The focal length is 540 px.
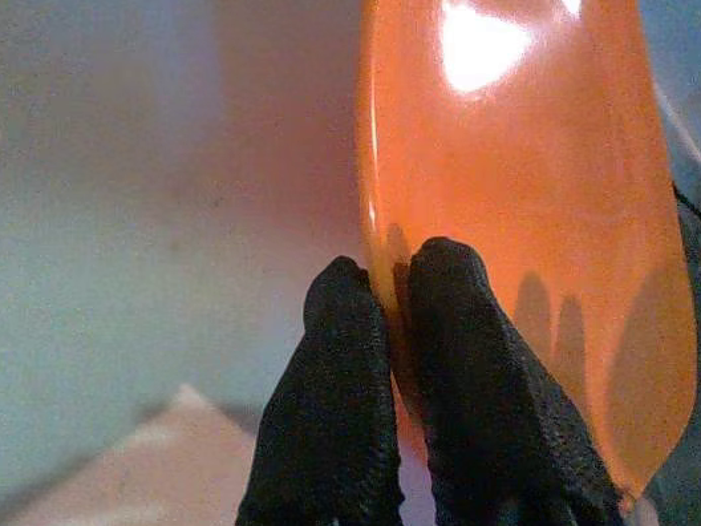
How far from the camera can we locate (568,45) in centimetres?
18.2

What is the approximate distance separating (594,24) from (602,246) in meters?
0.081

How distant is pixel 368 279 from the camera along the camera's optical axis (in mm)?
89

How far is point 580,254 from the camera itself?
7.43 inches

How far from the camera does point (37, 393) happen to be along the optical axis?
0.099 m

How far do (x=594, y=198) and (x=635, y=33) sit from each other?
0.068 meters

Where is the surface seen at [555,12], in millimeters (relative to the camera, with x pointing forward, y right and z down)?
(175, 68, -83)

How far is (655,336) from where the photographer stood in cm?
20.8

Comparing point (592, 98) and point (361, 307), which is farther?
point (592, 98)

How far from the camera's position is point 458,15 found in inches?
5.18

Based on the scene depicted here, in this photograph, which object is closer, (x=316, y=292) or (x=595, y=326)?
(x=316, y=292)

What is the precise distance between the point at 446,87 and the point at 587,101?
0.092m

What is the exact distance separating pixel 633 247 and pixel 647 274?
12 mm

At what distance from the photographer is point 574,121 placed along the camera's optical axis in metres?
0.189

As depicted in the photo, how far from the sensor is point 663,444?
0.646 ft

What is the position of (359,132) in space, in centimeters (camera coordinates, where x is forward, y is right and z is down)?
(8.7, 0.2, -2.1)

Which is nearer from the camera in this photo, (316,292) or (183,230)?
(316,292)

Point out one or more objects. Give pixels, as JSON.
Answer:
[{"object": "plate", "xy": [521, 191]}]
